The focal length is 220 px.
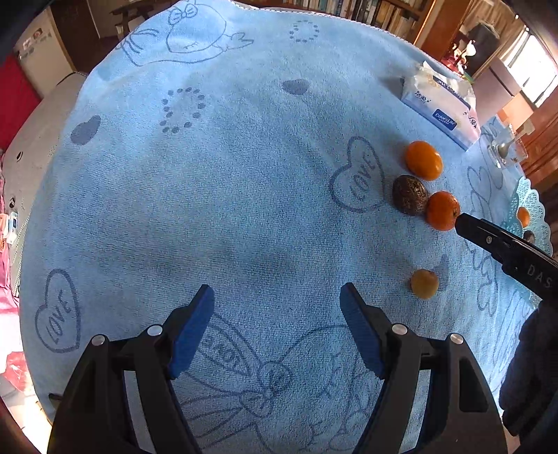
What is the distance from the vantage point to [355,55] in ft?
0.761

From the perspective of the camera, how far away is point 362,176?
0.589 feet

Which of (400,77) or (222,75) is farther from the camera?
(400,77)

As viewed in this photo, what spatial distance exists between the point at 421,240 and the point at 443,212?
3.5 cm

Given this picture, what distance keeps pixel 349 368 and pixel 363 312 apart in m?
0.091

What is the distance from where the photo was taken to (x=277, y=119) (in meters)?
0.185

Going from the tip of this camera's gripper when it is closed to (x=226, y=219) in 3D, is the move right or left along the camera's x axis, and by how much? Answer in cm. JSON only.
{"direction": "left", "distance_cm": 3.8}

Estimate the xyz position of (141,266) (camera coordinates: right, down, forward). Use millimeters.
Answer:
(-107, 28, 143)

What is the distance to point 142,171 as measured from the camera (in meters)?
0.158

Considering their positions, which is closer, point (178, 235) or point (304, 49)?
point (178, 235)

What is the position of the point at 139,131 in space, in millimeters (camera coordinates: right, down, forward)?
(-135, -97, 163)

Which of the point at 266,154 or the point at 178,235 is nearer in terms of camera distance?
the point at 178,235

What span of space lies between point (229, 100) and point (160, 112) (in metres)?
0.073

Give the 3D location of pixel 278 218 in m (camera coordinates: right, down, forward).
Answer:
(0.001, -0.009, 0.163)

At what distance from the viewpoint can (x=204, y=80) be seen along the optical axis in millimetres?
190

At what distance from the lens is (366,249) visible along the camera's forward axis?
16.4 centimetres

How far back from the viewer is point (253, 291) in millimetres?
149

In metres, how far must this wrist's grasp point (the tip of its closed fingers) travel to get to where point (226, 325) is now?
0.050

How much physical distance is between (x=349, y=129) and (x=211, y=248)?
0.172 metres

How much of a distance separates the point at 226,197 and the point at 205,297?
85 millimetres

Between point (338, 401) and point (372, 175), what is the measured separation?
0.199 metres

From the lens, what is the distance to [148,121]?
0.166 m

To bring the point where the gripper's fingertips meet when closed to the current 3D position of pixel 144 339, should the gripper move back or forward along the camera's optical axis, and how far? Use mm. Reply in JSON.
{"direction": "back", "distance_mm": 66}

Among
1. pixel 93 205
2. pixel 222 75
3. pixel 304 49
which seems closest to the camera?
pixel 93 205

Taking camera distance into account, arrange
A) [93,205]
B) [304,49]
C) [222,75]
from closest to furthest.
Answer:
[93,205]
[222,75]
[304,49]

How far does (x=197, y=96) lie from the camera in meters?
0.182

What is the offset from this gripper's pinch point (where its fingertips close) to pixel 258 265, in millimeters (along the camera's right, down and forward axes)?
(-13, -9, 23)
